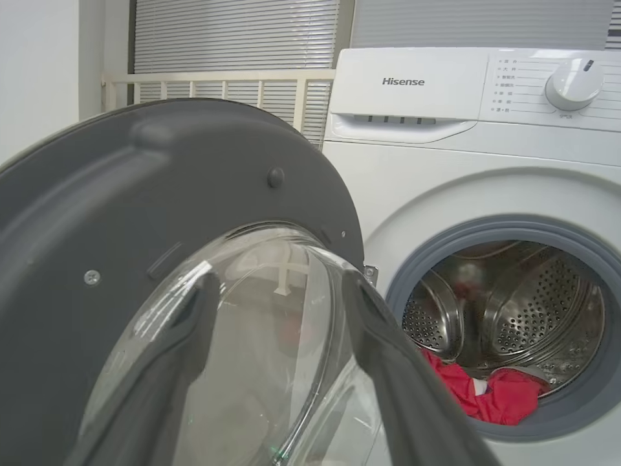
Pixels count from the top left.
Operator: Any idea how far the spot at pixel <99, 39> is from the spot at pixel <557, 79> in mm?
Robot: about 1732 millimeters
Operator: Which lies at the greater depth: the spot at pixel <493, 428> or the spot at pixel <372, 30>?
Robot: the spot at pixel <372, 30>
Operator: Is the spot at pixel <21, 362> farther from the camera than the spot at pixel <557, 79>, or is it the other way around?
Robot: the spot at pixel <557, 79>
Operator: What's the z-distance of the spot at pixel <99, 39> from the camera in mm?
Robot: about 1373 millimeters
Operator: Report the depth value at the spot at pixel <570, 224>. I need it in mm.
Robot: about 404 millimeters
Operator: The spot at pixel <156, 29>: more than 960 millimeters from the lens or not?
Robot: yes
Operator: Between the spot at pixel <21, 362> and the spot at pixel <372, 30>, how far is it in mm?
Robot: about 1576 millimeters
